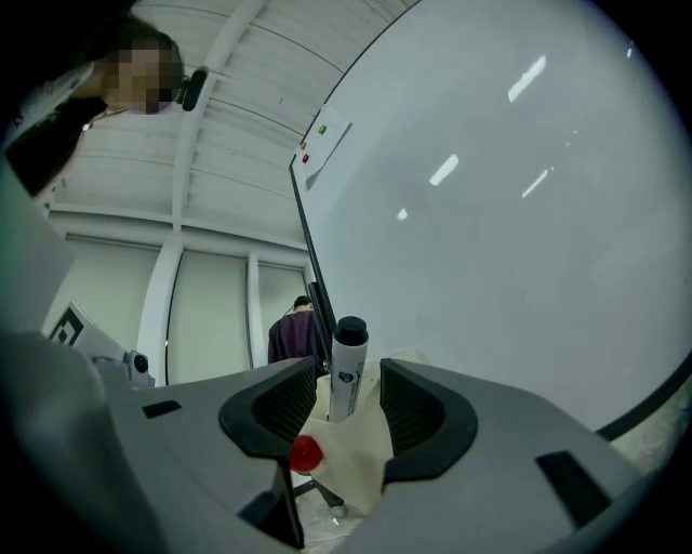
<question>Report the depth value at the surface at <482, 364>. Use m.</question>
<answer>0.103 m</answer>
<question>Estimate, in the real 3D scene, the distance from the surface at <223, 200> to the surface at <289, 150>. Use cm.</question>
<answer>97.8 cm</answer>
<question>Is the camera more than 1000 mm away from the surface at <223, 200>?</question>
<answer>yes</answer>
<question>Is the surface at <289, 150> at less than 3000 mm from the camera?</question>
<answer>yes</answer>
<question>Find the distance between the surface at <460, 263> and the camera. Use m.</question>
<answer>0.129 m</answer>
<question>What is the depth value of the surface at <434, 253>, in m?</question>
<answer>0.148 m</answer>
